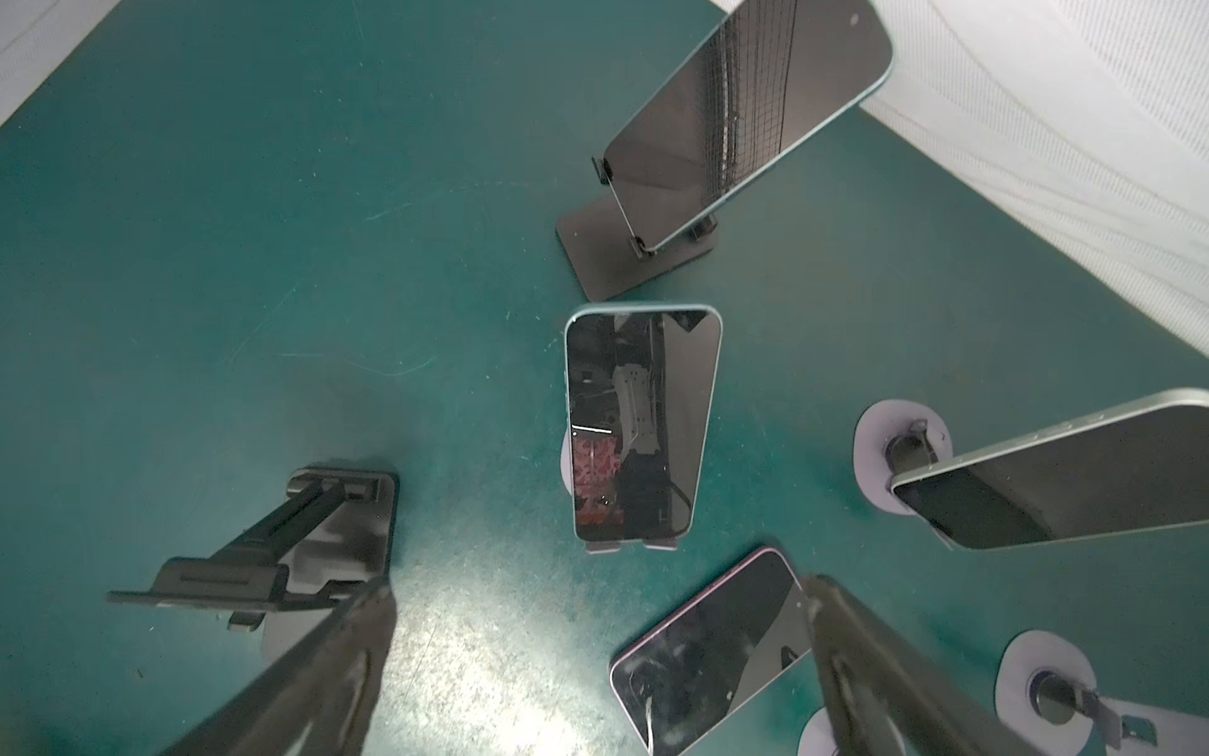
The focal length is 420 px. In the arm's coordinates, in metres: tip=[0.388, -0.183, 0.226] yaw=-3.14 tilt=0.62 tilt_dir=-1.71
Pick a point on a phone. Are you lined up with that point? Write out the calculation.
Phone: at (638, 426)
Spot straight below the gripper: (562, 486)
Gap right in the picture ≈ 0.035 m
Gap up in the picture ≈ 0.039 m
Picture right, in the arm's axes = (cos(yaw), sin(yaw)) = (cos(-3.14), sin(-3.14)) = (-1.000, -0.002)
Picture up, in the arm's axes = (-sin(yaw), cos(yaw)) = (0.002, -1.000)
Move = gap right × picture right + gap up × picture up = 0.035 × (-1.000, -0.002) + 0.039 × (0.002, -1.000) = (-0.035, -0.039) m
New position = tip + move = (0.388, -0.183) + (-0.035, -0.039) = (0.353, -0.222) m
Distance to move = √((-0.035)² + (-0.039)²) = 0.052 m
Lined up (within 0.02 m)? 0.052 ≥ 0.02, so no
